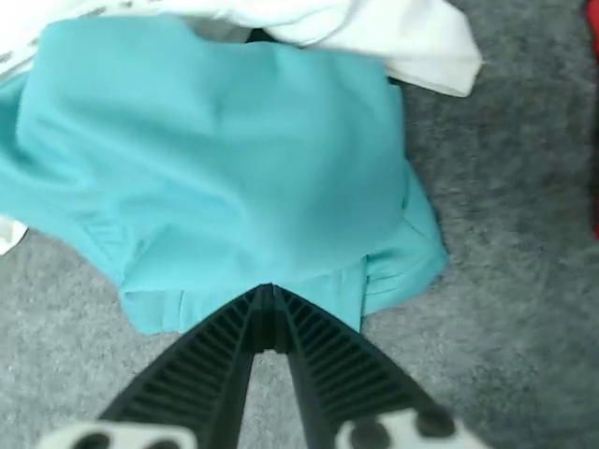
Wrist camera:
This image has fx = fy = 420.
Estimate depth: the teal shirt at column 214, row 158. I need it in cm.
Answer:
15.5 centimeters
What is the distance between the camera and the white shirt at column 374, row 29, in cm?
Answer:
18.1 centimeters
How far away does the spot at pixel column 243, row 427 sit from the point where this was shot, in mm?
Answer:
236 millimeters
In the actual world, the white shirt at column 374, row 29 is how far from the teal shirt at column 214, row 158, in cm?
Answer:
9.1 centimeters
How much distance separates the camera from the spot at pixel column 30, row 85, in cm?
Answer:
14.9 centimeters
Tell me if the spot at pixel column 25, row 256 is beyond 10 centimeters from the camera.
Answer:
Yes
